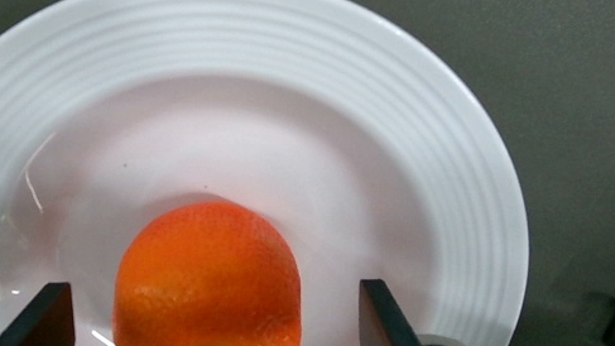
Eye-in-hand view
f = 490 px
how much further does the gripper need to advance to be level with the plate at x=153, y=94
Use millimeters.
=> 16 mm.
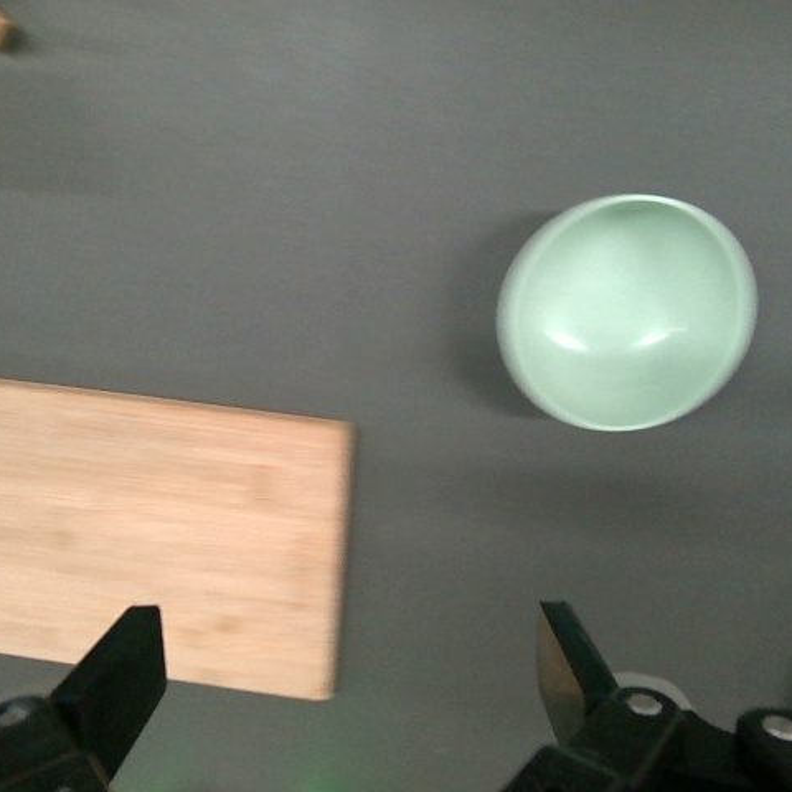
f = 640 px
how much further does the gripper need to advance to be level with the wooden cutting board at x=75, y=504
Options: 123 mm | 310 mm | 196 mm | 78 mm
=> 310 mm
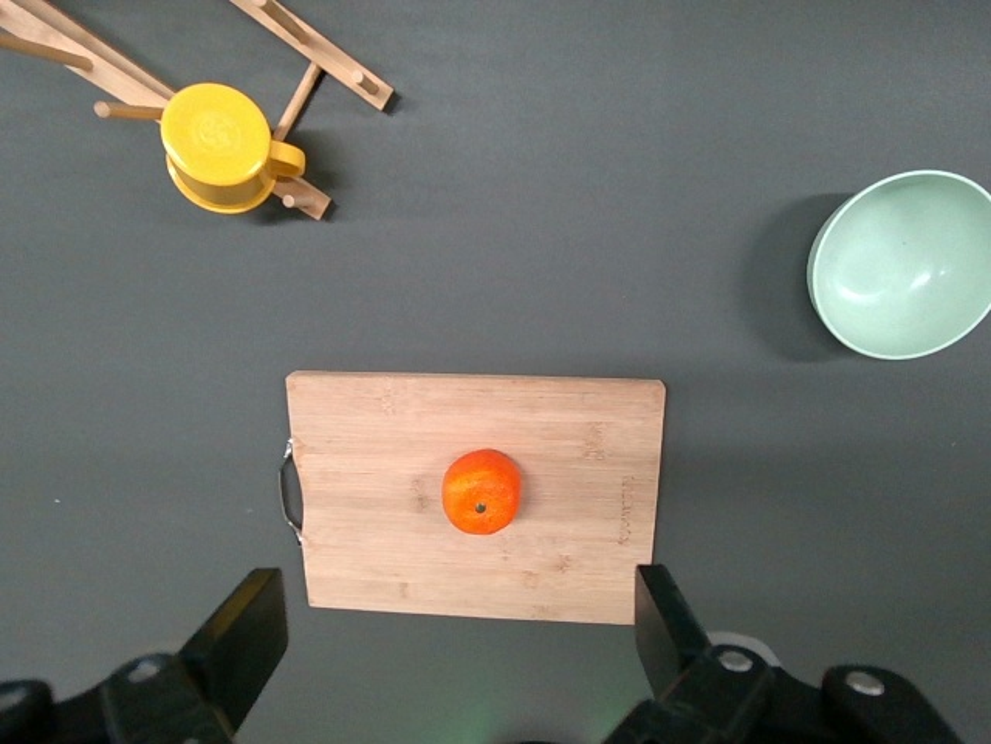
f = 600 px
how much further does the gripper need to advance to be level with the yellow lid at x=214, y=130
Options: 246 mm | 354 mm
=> 246 mm
